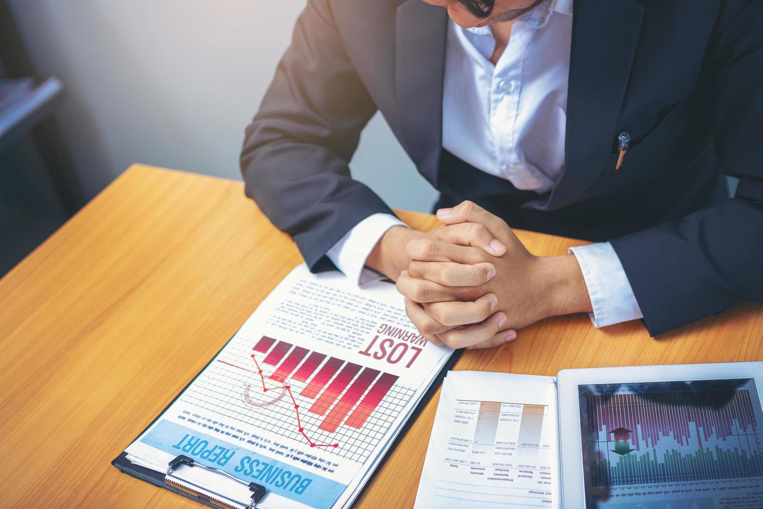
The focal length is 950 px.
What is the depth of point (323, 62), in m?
1.160
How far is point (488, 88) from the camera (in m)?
1.075
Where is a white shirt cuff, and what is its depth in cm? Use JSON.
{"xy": [362, 247], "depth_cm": 102.0}
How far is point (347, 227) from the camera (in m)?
1.046
